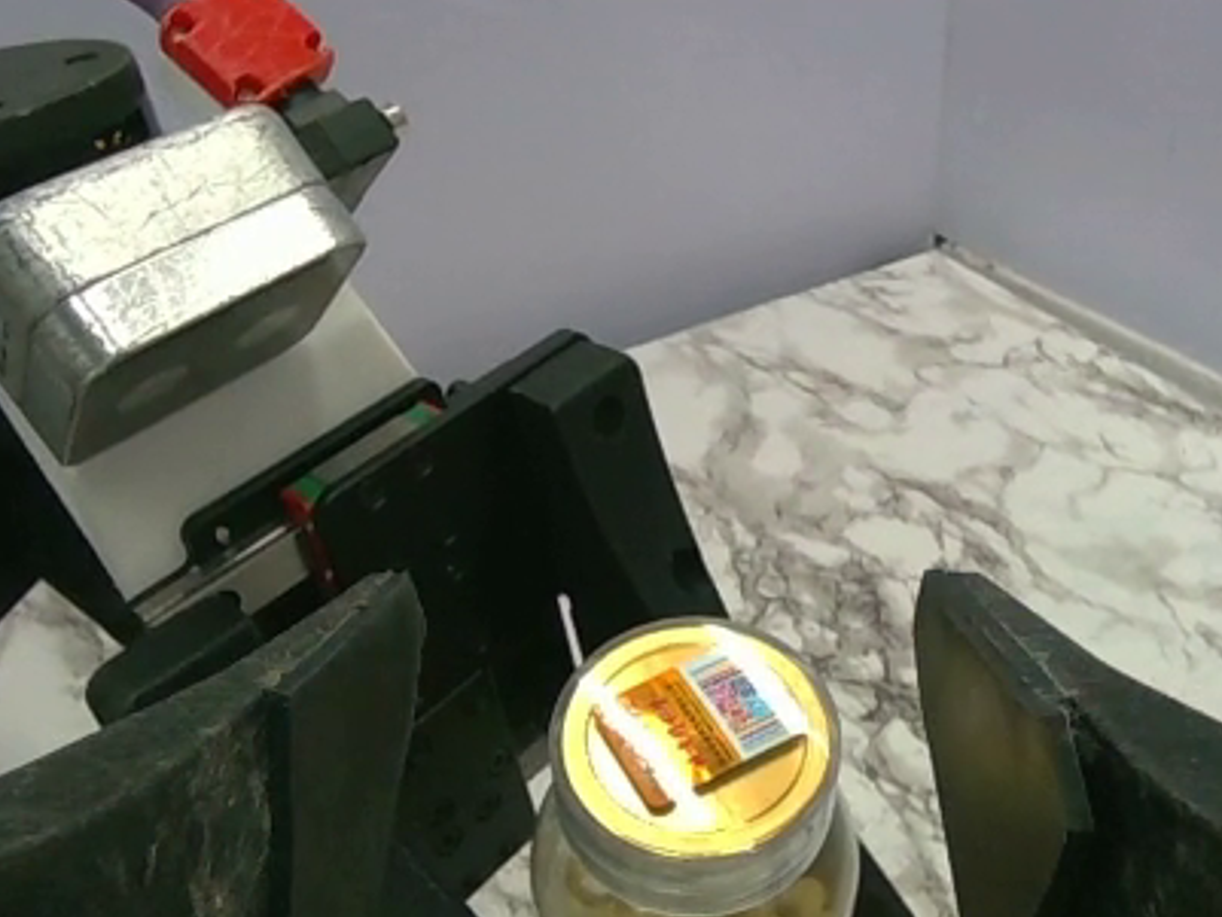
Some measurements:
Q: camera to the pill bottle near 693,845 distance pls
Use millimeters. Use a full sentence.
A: Seen from the camera, the pill bottle near 693,845 lies at a depth of 151mm.
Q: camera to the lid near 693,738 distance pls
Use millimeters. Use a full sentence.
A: Seen from the camera, the lid near 693,738 lies at a depth of 162mm.
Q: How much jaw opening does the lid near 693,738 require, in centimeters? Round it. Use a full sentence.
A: The estimated width of the lid near 693,738 is 4cm.
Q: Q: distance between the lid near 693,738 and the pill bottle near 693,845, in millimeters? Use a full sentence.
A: As the crow flies, the lid near 693,738 to the pill bottle near 693,845 is 15mm.
